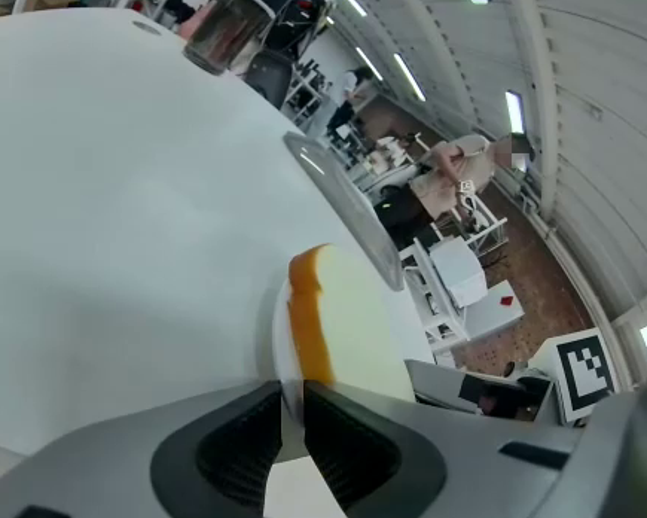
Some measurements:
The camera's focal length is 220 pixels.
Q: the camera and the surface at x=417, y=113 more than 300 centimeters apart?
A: yes
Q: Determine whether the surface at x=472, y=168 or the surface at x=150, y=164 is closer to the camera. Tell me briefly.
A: The surface at x=150, y=164 is closer.
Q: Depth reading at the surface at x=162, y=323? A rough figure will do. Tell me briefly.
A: Around 9 centimeters.
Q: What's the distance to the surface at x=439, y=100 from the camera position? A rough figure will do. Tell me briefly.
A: It's roughly 409 centimeters from the lens.
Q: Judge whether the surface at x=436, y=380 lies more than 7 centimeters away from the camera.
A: yes
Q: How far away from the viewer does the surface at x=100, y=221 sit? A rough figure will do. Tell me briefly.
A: Approximately 8 centimeters.
